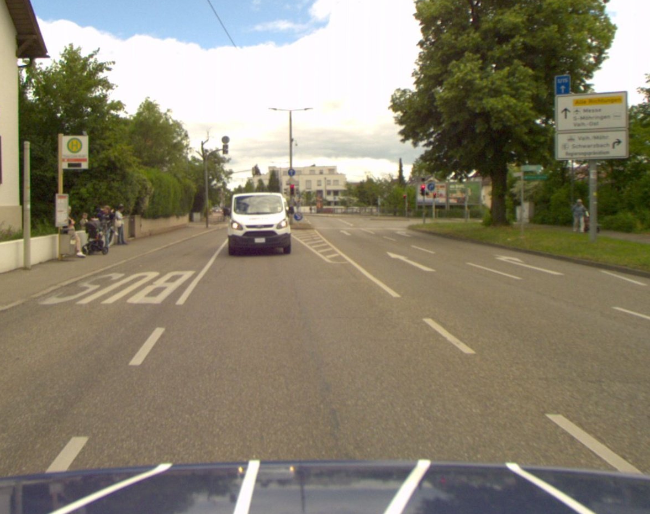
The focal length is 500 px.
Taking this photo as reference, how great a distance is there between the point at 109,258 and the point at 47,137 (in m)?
6.73

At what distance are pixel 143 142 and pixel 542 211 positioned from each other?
84.8ft

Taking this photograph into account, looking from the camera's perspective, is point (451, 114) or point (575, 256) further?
point (451, 114)

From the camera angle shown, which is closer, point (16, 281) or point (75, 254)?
point (16, 281)

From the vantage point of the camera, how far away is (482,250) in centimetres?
2013

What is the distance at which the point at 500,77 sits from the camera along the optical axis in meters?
21.7

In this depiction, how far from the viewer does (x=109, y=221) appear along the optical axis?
623 inches

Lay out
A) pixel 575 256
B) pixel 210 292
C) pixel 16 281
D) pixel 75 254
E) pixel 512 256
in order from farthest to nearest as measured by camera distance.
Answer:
pixel 512 256 → pixel 575 256 → pixel 75 254 → pixel 16 281 → pixel 210 292

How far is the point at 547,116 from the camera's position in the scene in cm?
2410

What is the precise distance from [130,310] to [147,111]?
1086 inches

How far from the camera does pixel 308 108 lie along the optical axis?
1470 inches

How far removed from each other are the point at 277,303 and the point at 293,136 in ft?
101

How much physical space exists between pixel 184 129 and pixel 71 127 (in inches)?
594

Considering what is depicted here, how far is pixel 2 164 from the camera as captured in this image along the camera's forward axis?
1536 cm

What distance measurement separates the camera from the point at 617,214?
90.1ft

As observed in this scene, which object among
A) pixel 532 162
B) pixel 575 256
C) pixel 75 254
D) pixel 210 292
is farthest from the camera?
pixel 532 162

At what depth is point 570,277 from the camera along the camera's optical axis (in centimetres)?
1329

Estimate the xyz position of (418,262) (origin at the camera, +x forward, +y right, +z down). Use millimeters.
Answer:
(15288, 2551, 95)

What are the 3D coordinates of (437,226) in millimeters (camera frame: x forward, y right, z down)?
(33294, 6777, -2033)

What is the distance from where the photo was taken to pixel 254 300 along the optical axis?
878 centimetres

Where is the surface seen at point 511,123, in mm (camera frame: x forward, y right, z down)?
(21664, 7453, -5595)

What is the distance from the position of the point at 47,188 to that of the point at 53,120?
264cm

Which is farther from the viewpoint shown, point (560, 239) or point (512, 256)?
point (560, 239)
